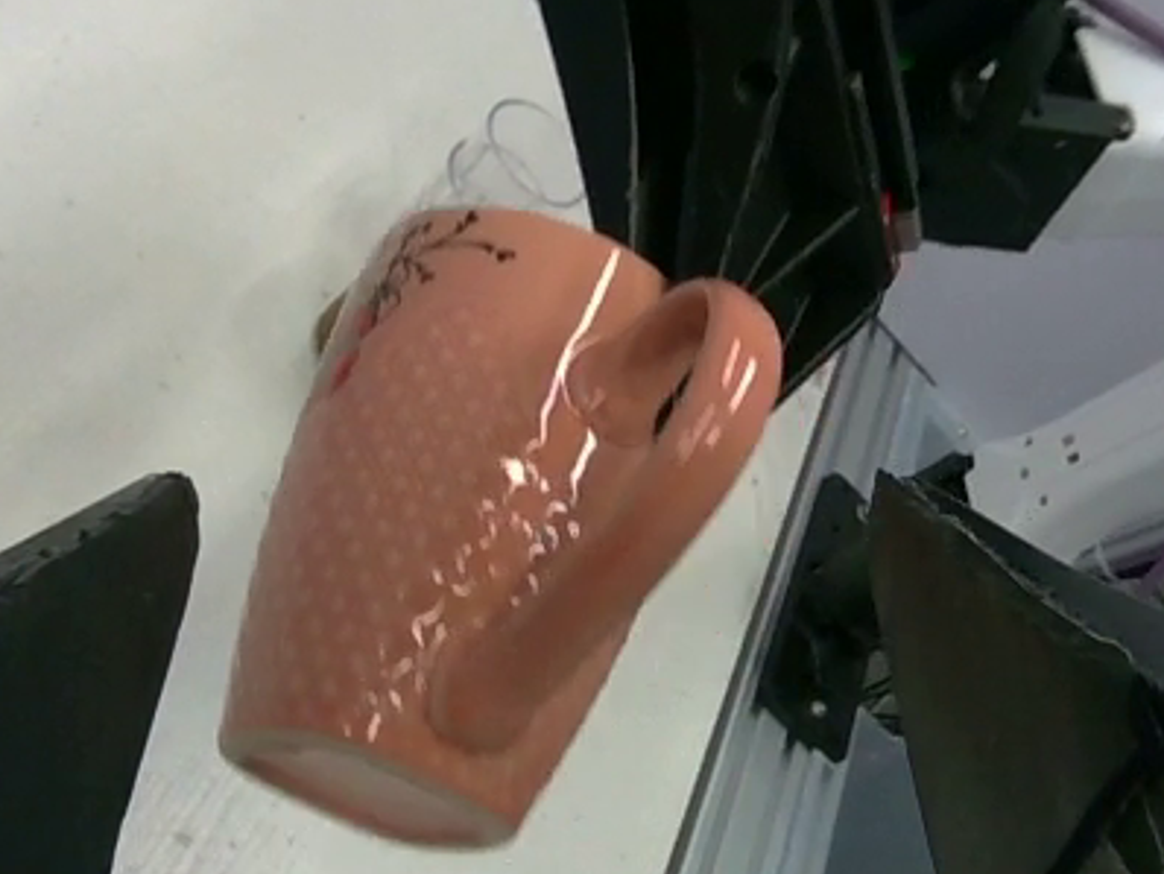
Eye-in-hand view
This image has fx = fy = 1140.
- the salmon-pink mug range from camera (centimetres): 19.1
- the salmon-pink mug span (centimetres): 11.2
